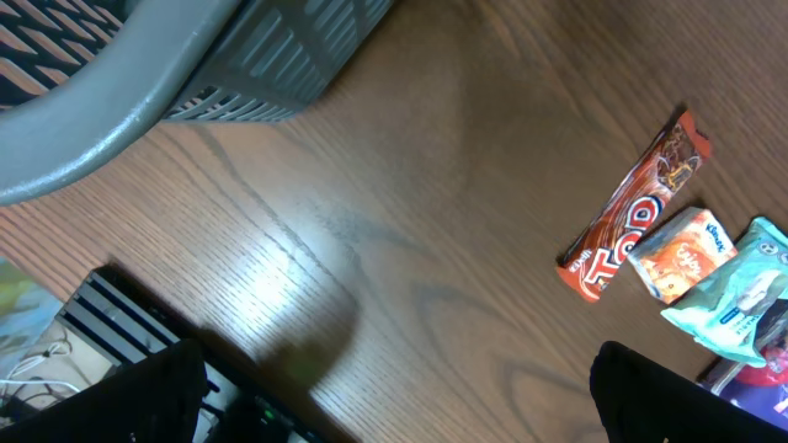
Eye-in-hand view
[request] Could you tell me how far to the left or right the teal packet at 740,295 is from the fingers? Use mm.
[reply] 288 millimetres right or so.
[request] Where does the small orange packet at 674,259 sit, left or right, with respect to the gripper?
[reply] I'd say right.
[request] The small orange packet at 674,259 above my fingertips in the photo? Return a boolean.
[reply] True.
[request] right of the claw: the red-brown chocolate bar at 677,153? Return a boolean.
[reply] true
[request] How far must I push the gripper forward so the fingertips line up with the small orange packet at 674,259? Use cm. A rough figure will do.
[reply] The small orange packet at 674,259 is 22 centimetres ahead.
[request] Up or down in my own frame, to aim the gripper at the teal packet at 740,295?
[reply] To aim directly at the teal packet at 740,295, the end effector must shift, in its own frame, down.
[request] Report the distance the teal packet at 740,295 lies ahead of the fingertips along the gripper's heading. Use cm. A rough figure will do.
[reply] 20 centimetres in the pointing direction.
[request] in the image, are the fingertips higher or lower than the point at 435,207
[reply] The fingertips are lower in the image.
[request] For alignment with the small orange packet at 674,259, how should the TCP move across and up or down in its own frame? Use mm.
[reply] The alignment correction needed for the small orange packet at 674,259 in the gripper's own frame is 234 millimetres right and 103 millimetres down.
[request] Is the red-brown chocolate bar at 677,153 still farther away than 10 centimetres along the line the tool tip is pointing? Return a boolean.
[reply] true
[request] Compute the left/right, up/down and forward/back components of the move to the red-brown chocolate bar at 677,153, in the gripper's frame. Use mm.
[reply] Move 238 millimetres right, 23 millimetres down and 258 millimetres forward.
